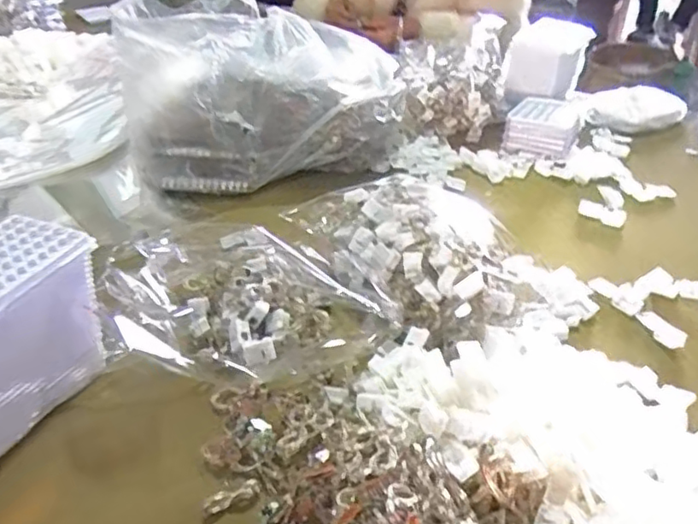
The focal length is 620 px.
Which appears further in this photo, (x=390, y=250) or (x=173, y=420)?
(x=390, y=250)

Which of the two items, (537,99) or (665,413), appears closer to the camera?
(665,413)

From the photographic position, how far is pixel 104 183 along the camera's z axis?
0.87 meters

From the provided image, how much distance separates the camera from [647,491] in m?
0.44

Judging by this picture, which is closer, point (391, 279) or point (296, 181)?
point (391, 279)

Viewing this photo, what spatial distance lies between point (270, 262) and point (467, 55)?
52.3 centimetres

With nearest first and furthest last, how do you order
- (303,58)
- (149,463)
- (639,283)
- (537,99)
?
(149,463), (639,283), (303,58), (537,99)

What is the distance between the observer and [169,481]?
0.47 metres

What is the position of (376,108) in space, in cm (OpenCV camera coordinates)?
(3.8, -21.9, 87.8)

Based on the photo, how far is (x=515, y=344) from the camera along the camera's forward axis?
56.4 cm

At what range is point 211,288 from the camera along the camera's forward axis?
2.086 ft

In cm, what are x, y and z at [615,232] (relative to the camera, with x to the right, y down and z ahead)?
(33.5, -3.9, 79.5)

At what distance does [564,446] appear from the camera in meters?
0.46

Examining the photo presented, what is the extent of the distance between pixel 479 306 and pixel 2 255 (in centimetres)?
41.5

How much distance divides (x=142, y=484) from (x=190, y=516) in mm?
49

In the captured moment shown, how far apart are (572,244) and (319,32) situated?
50.3 centimetres

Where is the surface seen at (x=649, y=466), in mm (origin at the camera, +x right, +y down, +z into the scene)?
(217, 147, 463)

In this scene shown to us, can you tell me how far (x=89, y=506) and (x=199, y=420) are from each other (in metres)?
0.10

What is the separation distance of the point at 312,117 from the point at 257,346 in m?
0.41

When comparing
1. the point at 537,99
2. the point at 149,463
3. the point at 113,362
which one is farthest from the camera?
the point at 537,99

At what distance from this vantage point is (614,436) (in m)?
0.48

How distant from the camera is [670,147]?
0.98 metres

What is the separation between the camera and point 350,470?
0.44 m
